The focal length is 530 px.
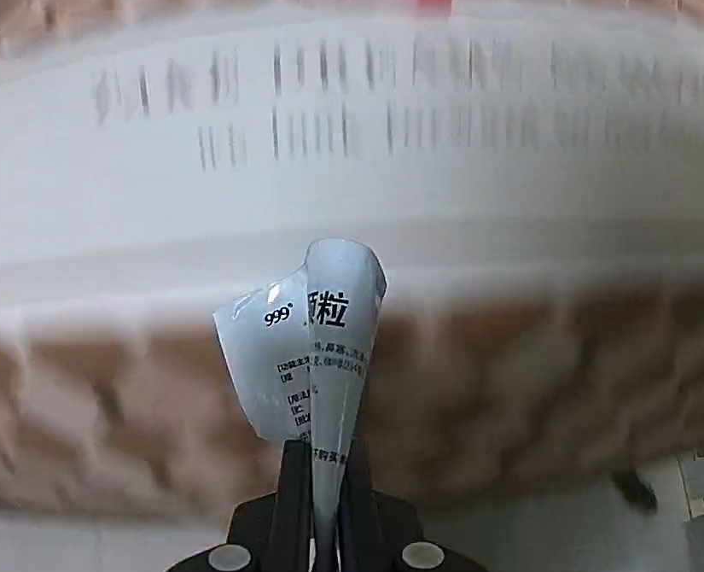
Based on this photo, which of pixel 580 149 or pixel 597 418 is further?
pixel 597 418

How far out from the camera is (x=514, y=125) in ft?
0.841

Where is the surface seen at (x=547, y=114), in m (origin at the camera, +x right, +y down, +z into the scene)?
(0.107, -0.094, 0.262)

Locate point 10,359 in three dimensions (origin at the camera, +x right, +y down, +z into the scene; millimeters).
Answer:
(-155, 32, 200)

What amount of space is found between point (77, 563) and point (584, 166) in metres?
1.010

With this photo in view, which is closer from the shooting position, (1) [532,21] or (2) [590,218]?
(2) [590,218]

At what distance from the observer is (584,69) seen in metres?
0.289

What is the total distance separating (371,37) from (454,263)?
178mm

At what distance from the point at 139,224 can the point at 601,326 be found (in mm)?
219

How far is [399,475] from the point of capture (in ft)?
1.180

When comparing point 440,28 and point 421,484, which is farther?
point 421,484

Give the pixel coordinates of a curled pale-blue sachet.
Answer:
(305,353)

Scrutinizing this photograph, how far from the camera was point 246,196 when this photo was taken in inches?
9.08

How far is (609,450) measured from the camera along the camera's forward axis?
39.2 cm

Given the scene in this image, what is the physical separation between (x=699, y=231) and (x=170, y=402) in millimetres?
277

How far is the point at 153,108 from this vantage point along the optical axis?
272mm

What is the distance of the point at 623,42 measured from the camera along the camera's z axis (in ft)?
1.030

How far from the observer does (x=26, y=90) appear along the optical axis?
298 mm
